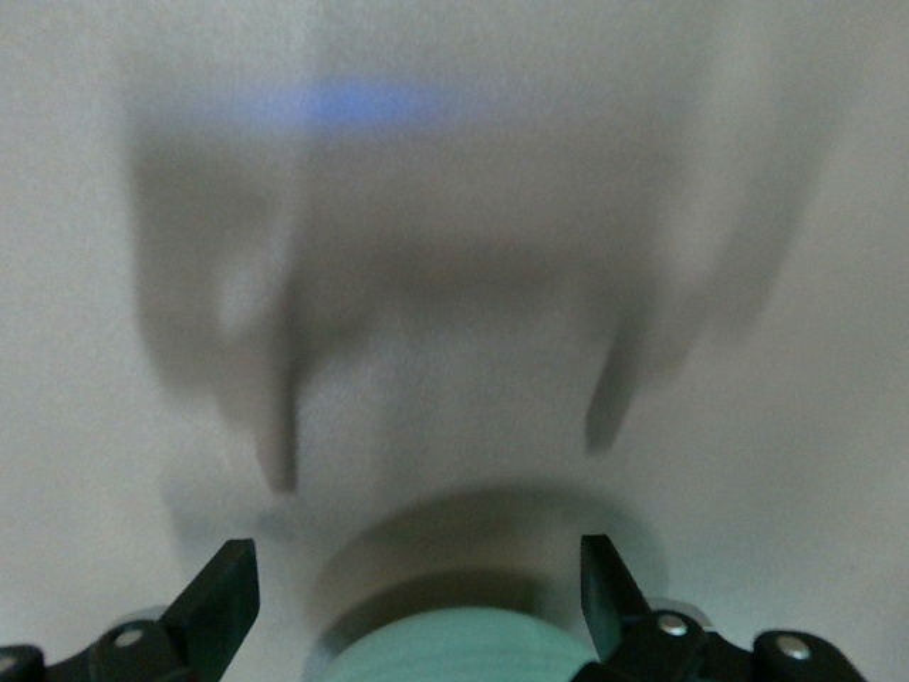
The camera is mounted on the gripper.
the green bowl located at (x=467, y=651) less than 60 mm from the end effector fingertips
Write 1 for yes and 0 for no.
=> 1
